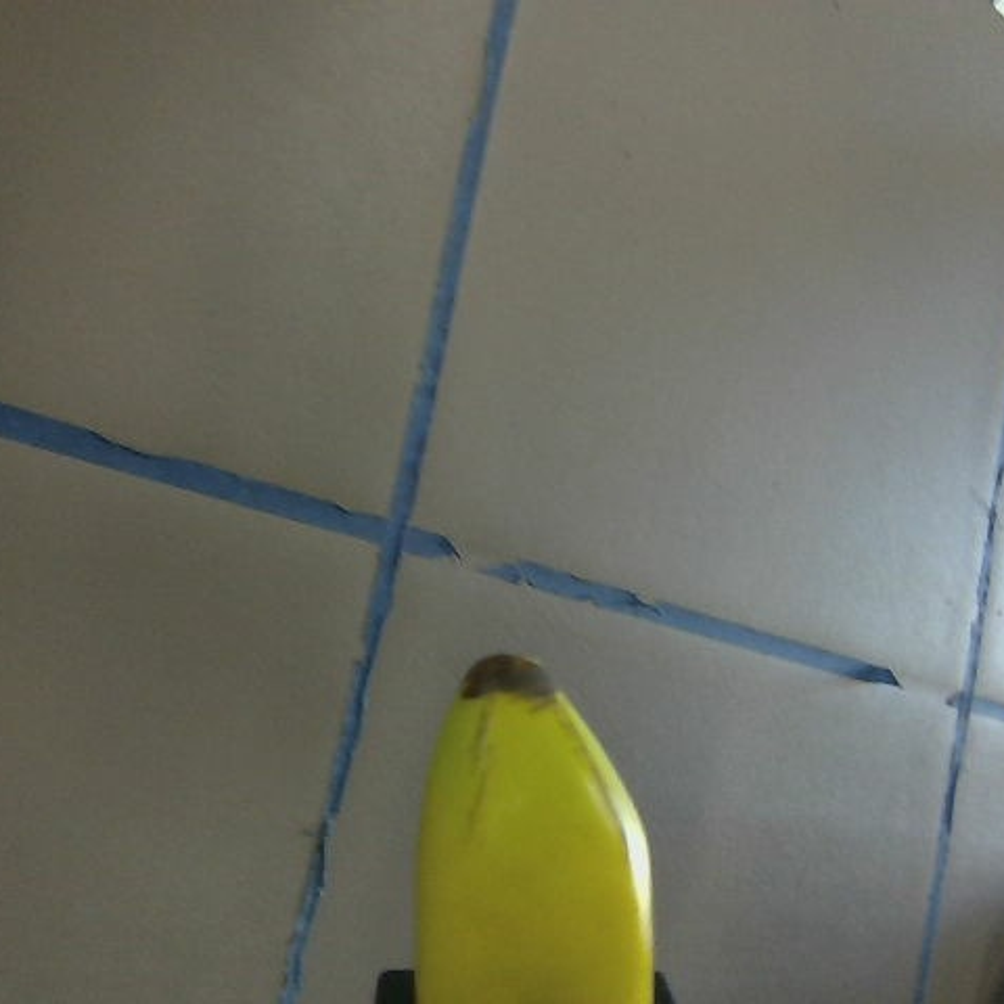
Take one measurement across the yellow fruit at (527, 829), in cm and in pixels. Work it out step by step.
Real size ≈ 3.4 cm
Edges: (421, 829), (643, 829)
Apparent size = 643 − 421 = 222 px
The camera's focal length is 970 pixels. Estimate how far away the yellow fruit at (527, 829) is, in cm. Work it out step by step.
Distance = focal length × real size ÷ apparent size = 970 × 3.4 ÷ 222 = 14.9 cm
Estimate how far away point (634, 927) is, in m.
0.143
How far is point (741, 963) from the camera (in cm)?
47.0
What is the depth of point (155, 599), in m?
0.317
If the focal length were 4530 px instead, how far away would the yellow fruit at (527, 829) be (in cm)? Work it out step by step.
Distance = focal length × real size ÷ apparent size = 4530 × 3.4 ÷ 222 = 69.4 cm
